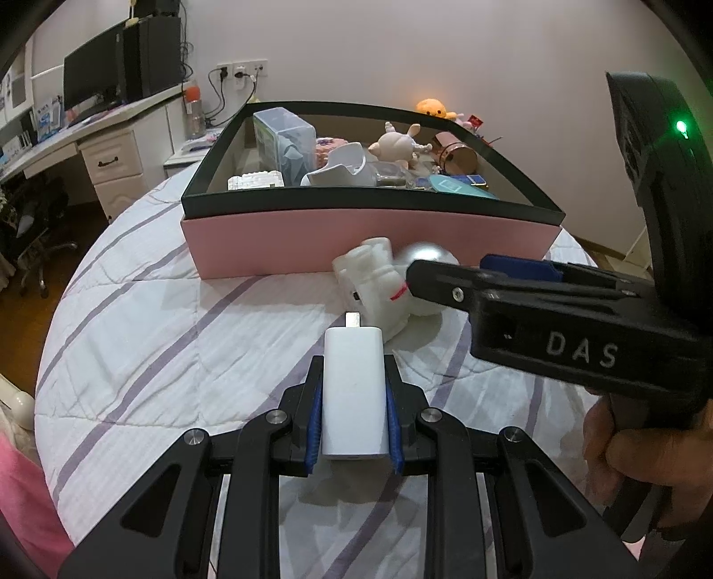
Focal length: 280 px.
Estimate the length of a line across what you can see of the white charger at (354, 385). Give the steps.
Physical size ≈ 2.2 cm
Endpoints: (322, 385), (385, 385)
Size in pixels = 385 − 322 = 63 px
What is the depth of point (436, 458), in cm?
6.3
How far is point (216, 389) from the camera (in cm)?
11.5
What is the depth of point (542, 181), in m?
1.342
